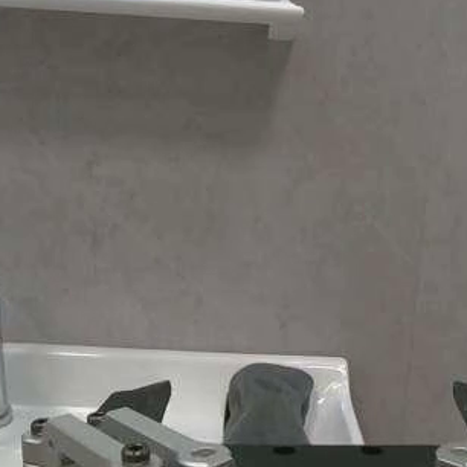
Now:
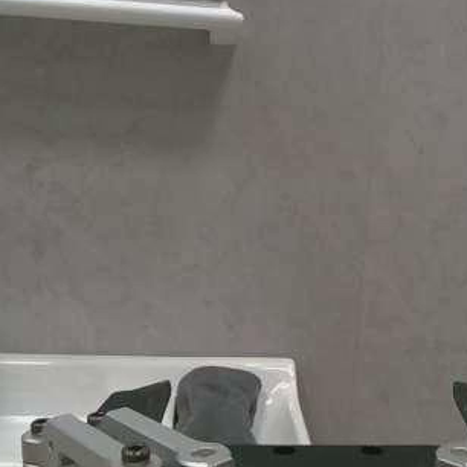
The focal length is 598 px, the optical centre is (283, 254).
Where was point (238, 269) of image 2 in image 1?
[292, 266]
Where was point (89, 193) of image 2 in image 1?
[146, 188]
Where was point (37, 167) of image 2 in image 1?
[96, 162]
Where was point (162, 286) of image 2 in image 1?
[216, 281]
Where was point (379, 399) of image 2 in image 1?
[432, 402]
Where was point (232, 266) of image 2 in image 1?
[286, 263]
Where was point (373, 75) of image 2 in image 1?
[432, 70]
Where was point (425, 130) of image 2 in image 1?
out of view
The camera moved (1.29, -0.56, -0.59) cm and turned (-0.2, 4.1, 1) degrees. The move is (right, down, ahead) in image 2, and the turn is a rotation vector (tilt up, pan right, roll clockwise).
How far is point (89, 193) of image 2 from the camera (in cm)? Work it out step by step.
Match in image 1: (146, 188)
Lens distortion: small
With the camera's turn undone = (146, 188) rotated by (0.2, -4.1, -1) degrees = (99, 187)
Disparity in x = 99 - 89 = 10 px
Pixels from centre = 99 - 283 = -184 px
Depth = (focal length * move right - pixels from centre * move ahead) / disparity = (598 * 1.29 - (-184) * (-0.59)) / 10 = (771.42 - 108.56) / 10 = 662.86 / 10 = 66.3 cm
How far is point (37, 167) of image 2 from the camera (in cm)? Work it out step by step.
Match in image 1: (96, 162)
Lens distortion: small
With the camera's turn undone = (96, 162) rotated by (0.2, -4.1, -1) degrees = (46, 161)
Disparity in x = 46 - 37 = 9 px, too small to triangulate
Estimated depth ~ 65.6 cm
